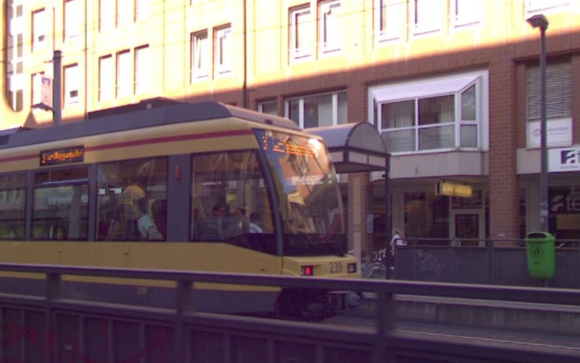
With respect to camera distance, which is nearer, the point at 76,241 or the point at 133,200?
the point at 76,241

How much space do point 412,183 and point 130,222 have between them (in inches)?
577

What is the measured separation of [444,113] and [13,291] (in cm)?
1987

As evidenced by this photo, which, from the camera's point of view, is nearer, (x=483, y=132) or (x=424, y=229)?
(x=483, y=132)

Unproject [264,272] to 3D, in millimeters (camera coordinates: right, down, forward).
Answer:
(-365, 1209, 9368)

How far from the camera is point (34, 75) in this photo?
1412 inches

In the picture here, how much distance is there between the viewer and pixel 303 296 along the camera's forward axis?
32.9 ft

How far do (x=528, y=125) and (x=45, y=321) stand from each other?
52.9 feet

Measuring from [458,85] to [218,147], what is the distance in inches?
555

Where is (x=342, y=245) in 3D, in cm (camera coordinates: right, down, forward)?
(74, 93, 1039)

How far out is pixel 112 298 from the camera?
34.6ft

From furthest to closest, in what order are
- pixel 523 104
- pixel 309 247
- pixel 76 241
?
1. pixel 523 104
2. pixel 76 241
3. pixel 309 247

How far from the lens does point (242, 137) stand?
964 cm

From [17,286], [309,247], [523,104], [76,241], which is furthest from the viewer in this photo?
[523,104]

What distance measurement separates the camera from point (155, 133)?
10.3m

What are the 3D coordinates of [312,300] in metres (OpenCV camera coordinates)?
(0.30, 1.67, 9.98)

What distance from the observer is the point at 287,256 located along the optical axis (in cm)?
930

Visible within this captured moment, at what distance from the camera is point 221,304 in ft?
31.1

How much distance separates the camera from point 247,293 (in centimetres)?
934

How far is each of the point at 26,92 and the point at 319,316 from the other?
30477 mm

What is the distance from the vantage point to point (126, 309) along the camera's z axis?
35.6ft

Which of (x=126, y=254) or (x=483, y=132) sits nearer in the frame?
(x=126, y=254)

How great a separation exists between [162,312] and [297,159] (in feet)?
10.1
